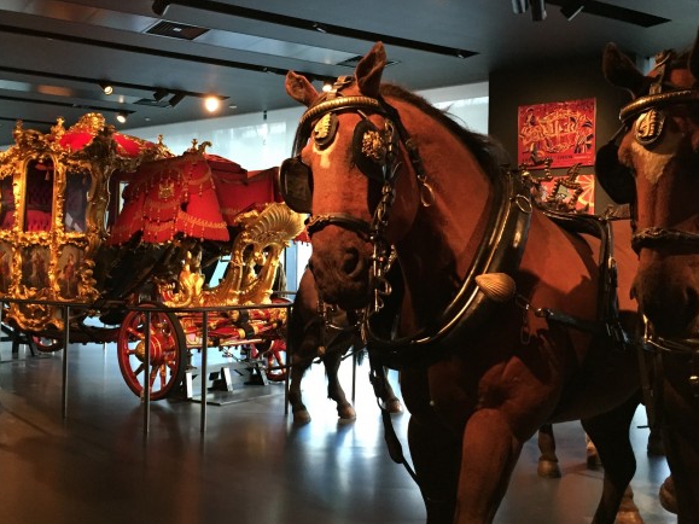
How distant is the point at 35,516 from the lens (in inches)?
130

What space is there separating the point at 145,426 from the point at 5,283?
96.1 inches

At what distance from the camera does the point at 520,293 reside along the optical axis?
1.84 meters

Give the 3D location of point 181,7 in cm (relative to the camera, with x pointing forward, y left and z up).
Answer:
(604, 145, 220)

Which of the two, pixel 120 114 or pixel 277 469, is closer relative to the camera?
pixel 277 469

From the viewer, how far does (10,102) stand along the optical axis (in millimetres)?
9647

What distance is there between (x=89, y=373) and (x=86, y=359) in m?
1.28

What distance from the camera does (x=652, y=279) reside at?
4.73 ft

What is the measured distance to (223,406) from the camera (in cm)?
587

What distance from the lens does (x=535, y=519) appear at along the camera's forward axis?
335 cm

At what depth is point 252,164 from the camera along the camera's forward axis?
35.4 ft

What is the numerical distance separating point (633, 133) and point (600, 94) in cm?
586

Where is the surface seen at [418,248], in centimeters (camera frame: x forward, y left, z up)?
(182, -18, 4)

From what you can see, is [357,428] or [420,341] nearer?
[420,341]

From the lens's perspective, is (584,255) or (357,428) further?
(357,428)

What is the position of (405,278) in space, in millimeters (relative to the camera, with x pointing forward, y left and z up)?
(1879, -147, -43)

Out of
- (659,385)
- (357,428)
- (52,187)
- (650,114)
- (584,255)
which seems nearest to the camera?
(650,114)

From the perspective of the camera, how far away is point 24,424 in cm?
507

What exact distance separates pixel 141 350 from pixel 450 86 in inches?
197

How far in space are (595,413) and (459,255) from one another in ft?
2.61

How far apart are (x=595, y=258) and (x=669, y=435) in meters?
0.62

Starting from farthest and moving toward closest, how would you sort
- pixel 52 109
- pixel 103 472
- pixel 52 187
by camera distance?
1. pixel 52 109
2. pixel 52 187
3. pixel 103 472

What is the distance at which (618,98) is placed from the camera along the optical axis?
6.88m
